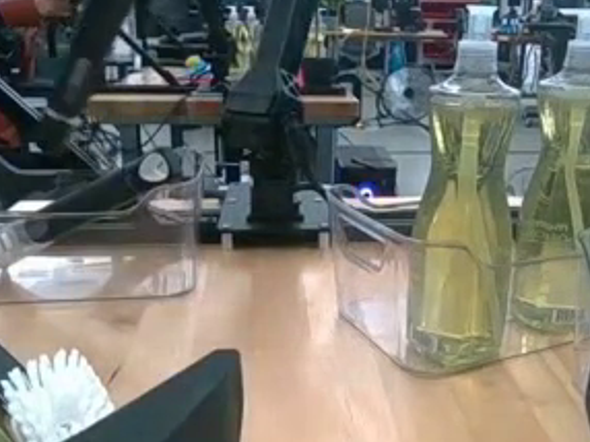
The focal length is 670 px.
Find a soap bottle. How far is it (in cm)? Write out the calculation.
Position in the image: (463, 222)
Endpoints: (453, 369), (477, 6)
Size in the image = √((477 - 453)² + (369 - 6)²) = 364 px
Actual size ≈ 25.7 cm
Depth = focal length · actual size / size in the image = 670 · 25.7 / 364 = 47.3 cm
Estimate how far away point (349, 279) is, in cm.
57.0
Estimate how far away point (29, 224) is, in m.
0.59
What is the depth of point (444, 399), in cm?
47.8
